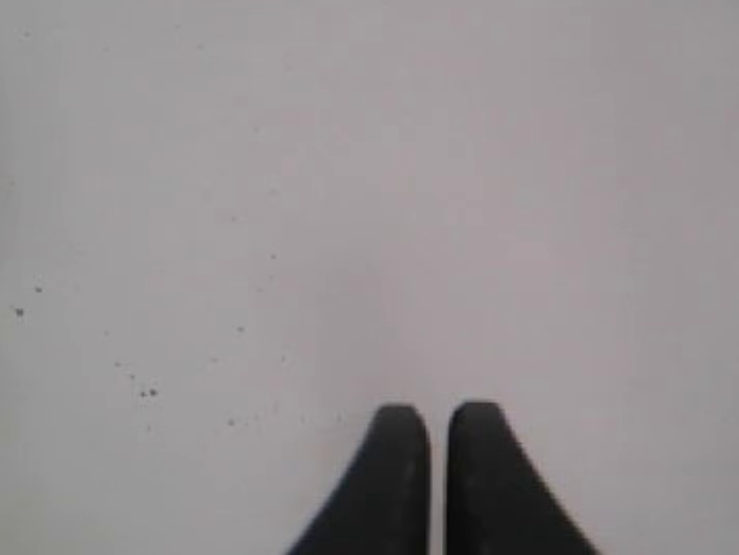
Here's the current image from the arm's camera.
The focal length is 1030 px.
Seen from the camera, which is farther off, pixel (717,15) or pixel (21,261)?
Pixel (21,261) is the farther one.
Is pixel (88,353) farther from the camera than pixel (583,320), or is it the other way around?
Pixel (88,353) is farther.
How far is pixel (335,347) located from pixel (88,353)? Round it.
Somewhere around 21 cm.
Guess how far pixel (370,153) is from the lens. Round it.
It's roughly 71 cm from the lens.
